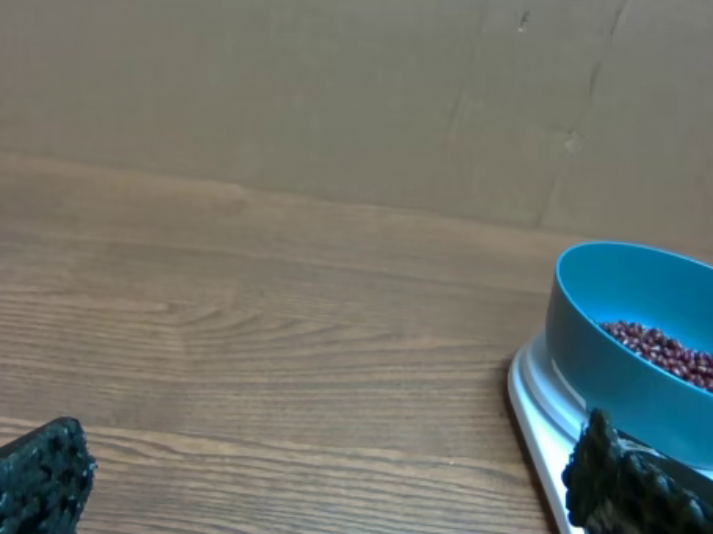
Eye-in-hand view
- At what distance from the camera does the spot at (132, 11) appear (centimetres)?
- 50.5cm.
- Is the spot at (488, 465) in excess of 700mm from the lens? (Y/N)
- N.
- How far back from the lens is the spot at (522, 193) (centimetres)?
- 63.4cm.
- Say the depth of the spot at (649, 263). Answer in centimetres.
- 37.9cm.
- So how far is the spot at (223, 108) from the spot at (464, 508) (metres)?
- 0.465m.
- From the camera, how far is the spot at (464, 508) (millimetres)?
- 281mm.
